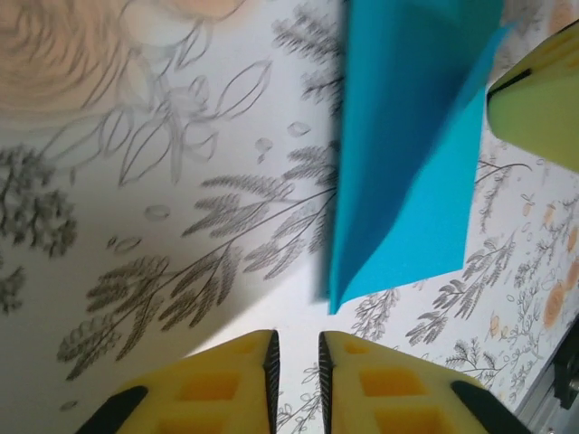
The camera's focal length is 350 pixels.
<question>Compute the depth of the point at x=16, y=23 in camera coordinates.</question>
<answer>65 mm.</answer>
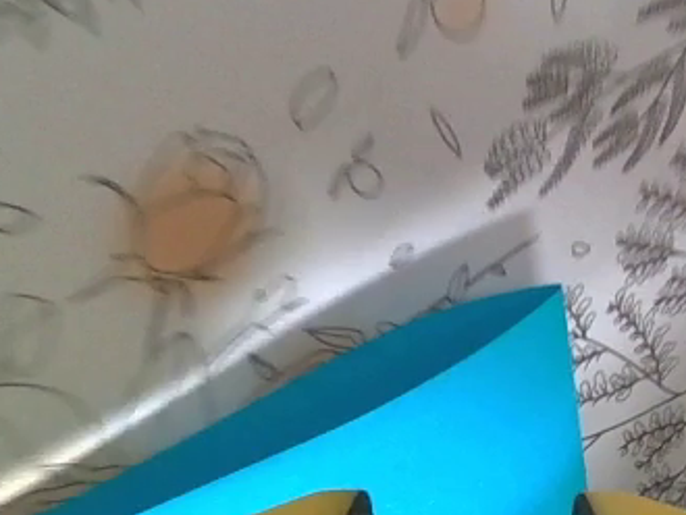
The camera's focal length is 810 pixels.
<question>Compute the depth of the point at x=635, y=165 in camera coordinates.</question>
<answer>138 mm.</answer>
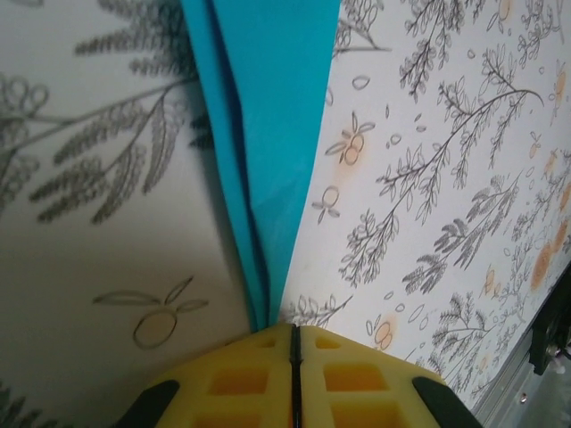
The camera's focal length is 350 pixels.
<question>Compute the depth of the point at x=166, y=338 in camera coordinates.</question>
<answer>71 mm.</answer>
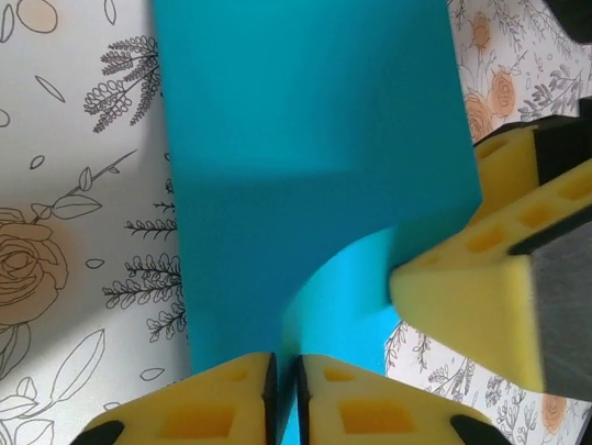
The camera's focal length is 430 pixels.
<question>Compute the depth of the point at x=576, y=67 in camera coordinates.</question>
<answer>322 mm.</answer>
